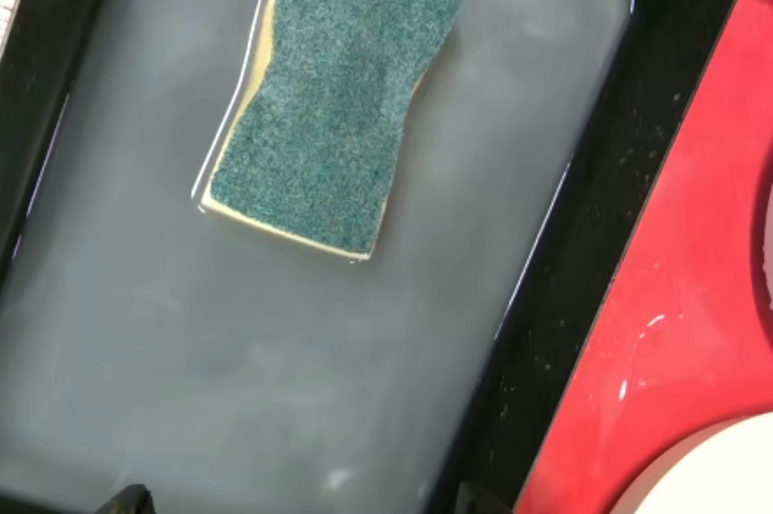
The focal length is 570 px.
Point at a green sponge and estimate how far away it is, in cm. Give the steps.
Location: (303, 171)
Edge pixels: (251, 76), (403, 126)
Size in the image = √((403 − 251)² + (126 − 76)²) = 160 px
True size ≈ 4.9 cm
Distance = focal length × true size / size in the image = 570 × 4.9 / 160 = 17.5 cm
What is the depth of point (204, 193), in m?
0.192
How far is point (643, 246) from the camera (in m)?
0.222
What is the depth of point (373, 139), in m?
0.173
